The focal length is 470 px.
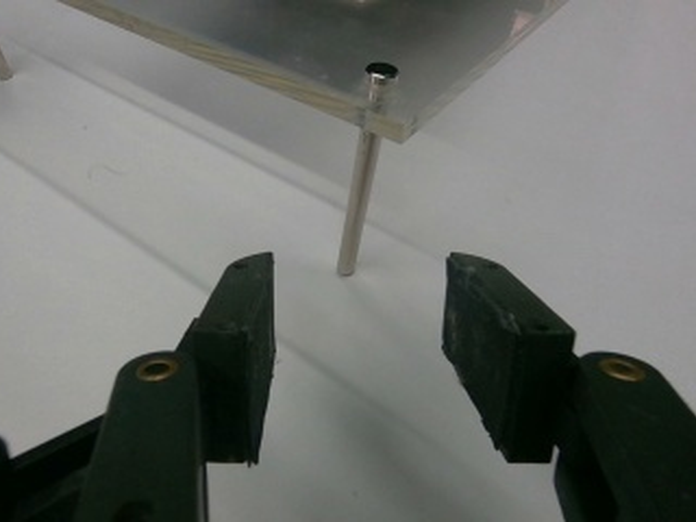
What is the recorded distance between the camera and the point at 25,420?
0.423 ft

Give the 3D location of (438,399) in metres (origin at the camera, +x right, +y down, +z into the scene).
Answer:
(0.025, 0.039, 0.134)

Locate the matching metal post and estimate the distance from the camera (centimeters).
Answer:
(359, 185), 13.5 centimeters

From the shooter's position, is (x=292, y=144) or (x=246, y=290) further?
(x=292, y=144)

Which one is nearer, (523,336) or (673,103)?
(523,336)

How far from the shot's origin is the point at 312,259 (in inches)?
6.41

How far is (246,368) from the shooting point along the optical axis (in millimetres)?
73

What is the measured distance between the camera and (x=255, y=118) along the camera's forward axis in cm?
20.8

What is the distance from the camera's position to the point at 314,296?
0.506 ft

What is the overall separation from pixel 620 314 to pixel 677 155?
0.276 feet

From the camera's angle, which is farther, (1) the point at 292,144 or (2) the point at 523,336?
(1) the point at 292,144

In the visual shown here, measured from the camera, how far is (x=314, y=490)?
0.120 metres

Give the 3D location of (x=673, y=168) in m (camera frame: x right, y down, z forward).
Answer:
(0.125, -0.036, 0.188)

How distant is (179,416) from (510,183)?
158 millimetres

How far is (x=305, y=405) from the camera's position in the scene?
5.23 inches

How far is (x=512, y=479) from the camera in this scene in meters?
0.122

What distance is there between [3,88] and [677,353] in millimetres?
303
